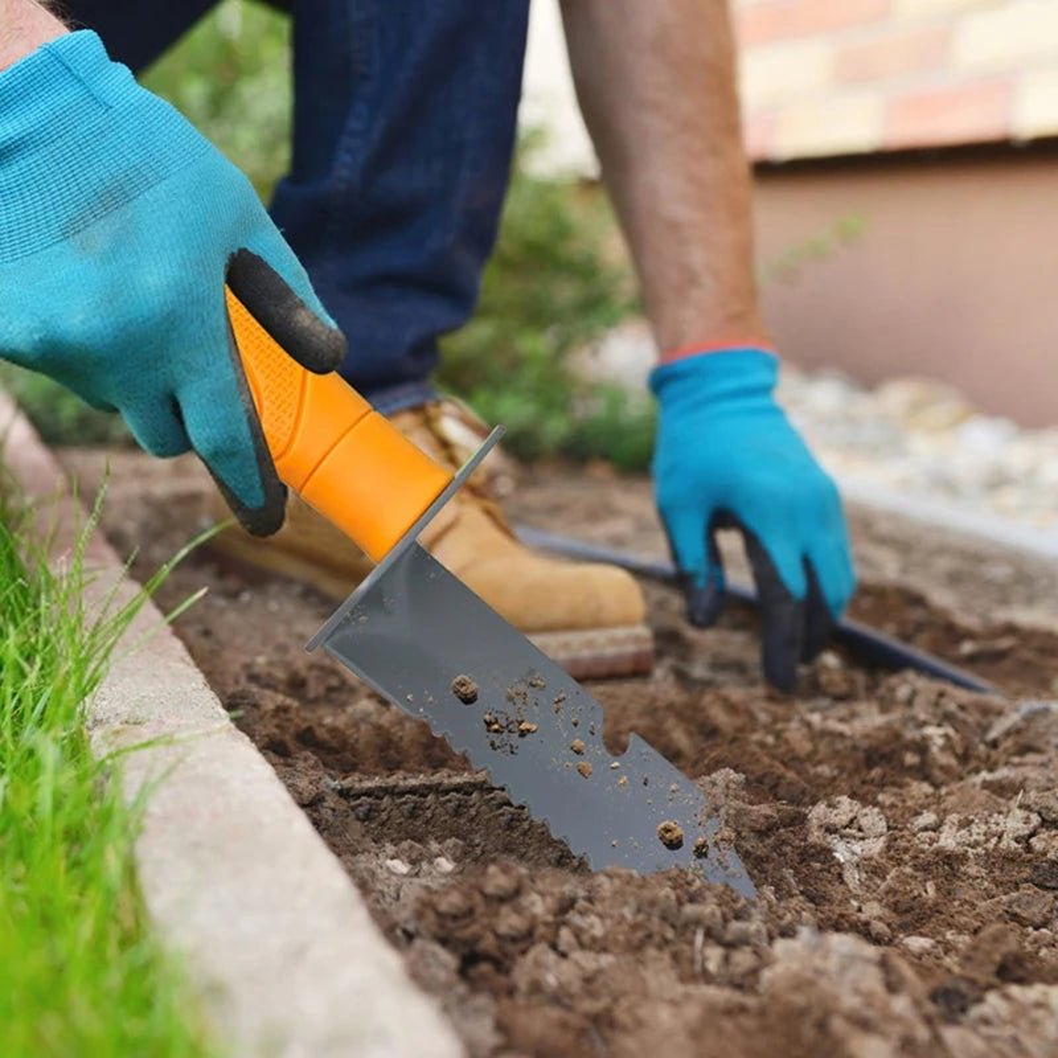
Question: Range to the textured grip on handle at pixel column 333, row 443? Use inches. Answer in JSON.
Answer: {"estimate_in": 34.4}

Question: Range to the blue knit glove cuff at pixel column 716, row 378? Use inches. Answer in JSON.
Answer: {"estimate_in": 45.1}

Question: Range to the teal gardening glove at pixel column 751, row 499? Use inches. Answer in JSON.
Answer: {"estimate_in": 43.7}

Question: Range to point column 352, row 647? Use inches. Answer in JSON.
Answer: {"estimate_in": 33.4}

